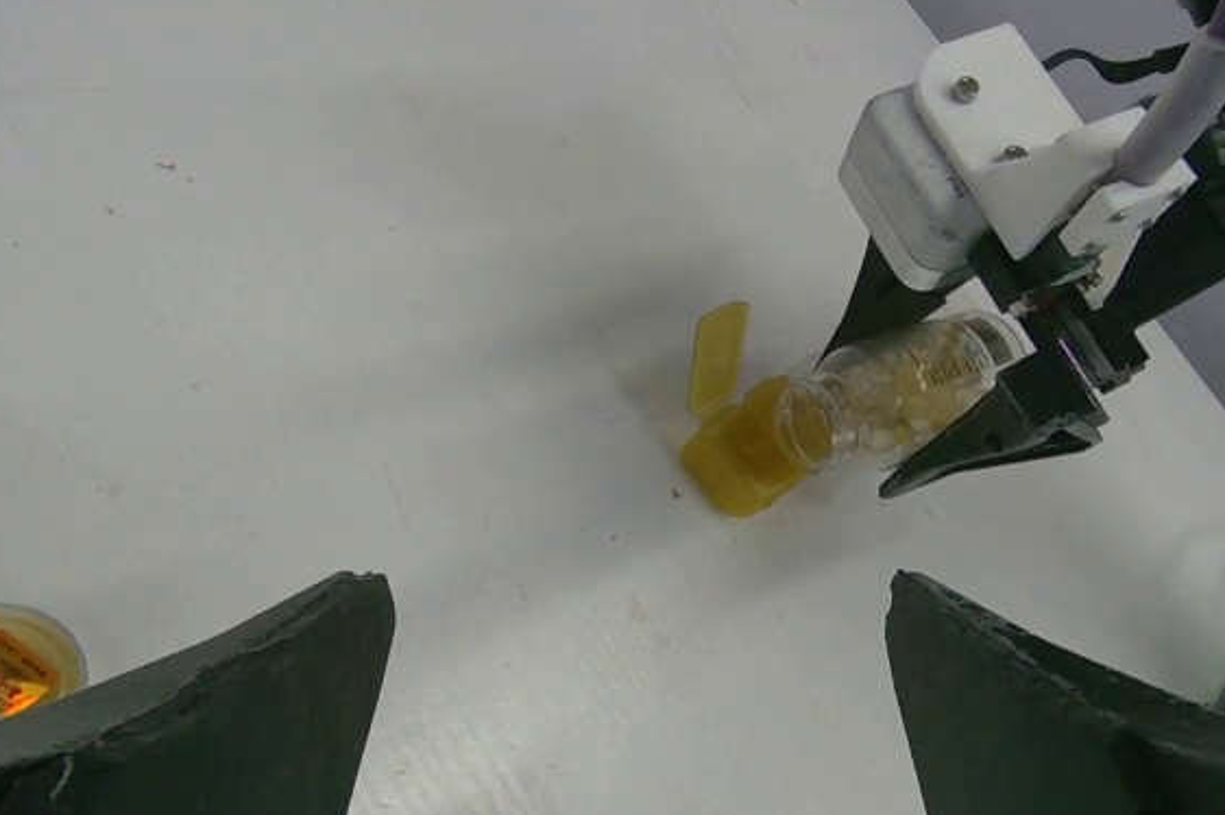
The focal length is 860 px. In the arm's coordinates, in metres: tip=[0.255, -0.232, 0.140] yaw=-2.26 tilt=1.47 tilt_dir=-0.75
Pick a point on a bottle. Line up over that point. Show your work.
Bottle: pixel (890, 391)
Spot straight below the gripper: (427, 759)
Offset right in the picture ≈ 0.129 m
Offset up in the picture ≈ 0.132 m
Picture right, in the arm's axes = (cos(yaw), sin(yaw)) = (cos(-2.26), sin(-2.26)) = (-0.636, -0.772)
Picture up, in the arm's axes = (-sin(yaw), cos(yaw)) = (0.772, -0.636)
Move = offset right × picture right + offset up × picture up = 0.129 × (-0.636, -0.772) + 0.132 × (0.772, -0.636) = (0.020, -0.184) m
New position = tip + move = (0.255, -0.232) + (0.020, -0.184) = (0.275, -0.416) m
Distance to move = √(0.020² + (-0.184)²) = 0.185 m
Lined up already (within 0.02 m)? 0.185 ≥ 0.02, so no
